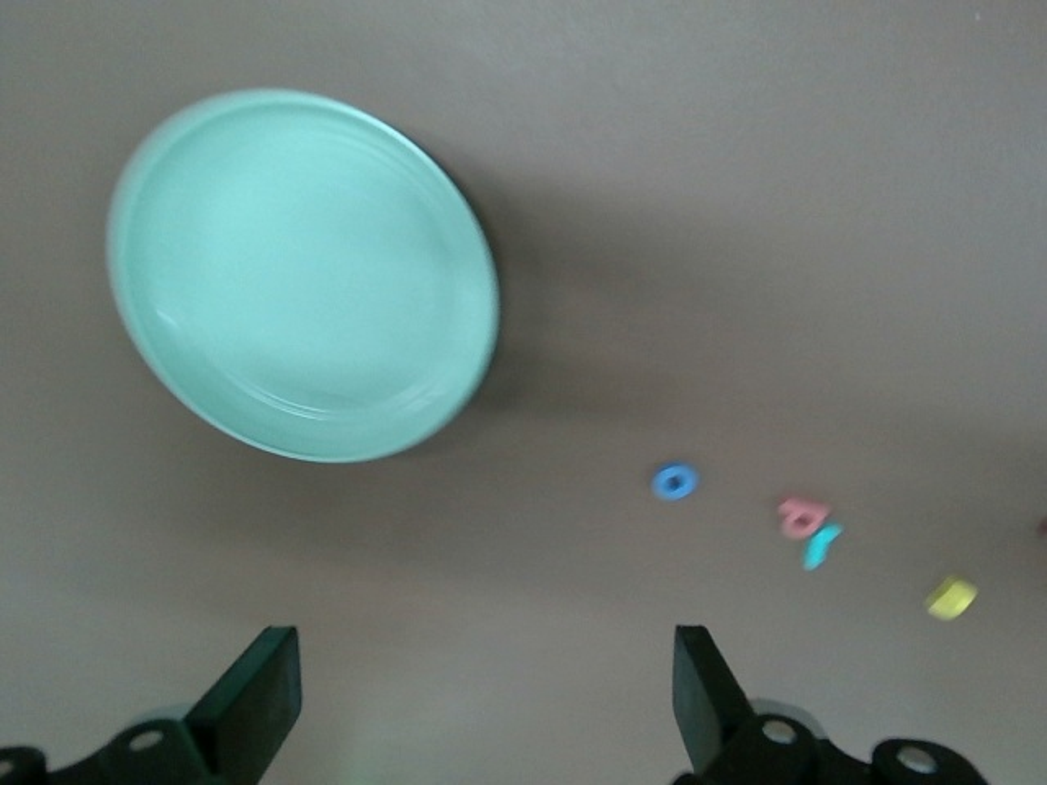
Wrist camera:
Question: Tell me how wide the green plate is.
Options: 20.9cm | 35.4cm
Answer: 20.9cm

